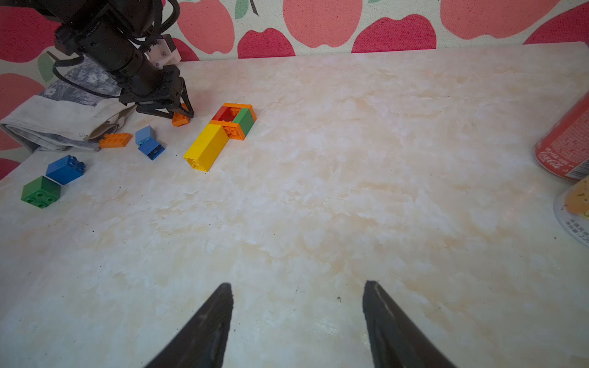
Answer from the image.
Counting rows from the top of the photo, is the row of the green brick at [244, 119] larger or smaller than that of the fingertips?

The row number is smaller for the green brick at [244, 119].

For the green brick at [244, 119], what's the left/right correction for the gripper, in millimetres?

Estimate: 100 millimetres to the left.

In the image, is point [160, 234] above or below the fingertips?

Point [160, 234] appears above the fingertips in the image.

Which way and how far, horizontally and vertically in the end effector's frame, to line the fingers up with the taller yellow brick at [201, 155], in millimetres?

The gripper should go 160 millimetres to the left and 34 millimetres down.

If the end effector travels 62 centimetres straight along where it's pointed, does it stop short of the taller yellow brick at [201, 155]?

nope

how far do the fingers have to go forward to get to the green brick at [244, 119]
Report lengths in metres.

Around 0.326 metres forward.

